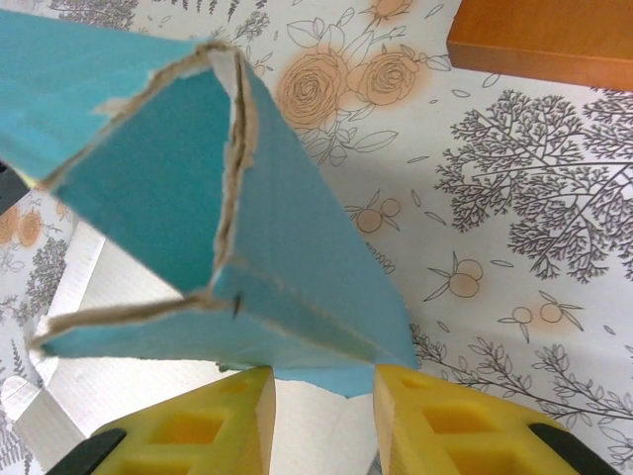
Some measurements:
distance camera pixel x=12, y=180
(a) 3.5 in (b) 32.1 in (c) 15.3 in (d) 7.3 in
(d) 7.3 in
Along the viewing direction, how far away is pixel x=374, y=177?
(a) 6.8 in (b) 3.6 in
(a) 6.8 in
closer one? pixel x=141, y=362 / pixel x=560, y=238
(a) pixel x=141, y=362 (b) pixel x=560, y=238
(b) pixel x=560, y=238
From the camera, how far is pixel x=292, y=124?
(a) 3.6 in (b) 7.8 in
(b) 7.8 in
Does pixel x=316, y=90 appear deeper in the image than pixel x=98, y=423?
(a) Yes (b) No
(b) No
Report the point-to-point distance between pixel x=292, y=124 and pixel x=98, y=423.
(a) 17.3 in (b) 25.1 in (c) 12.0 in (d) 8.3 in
(d) 8.3 in
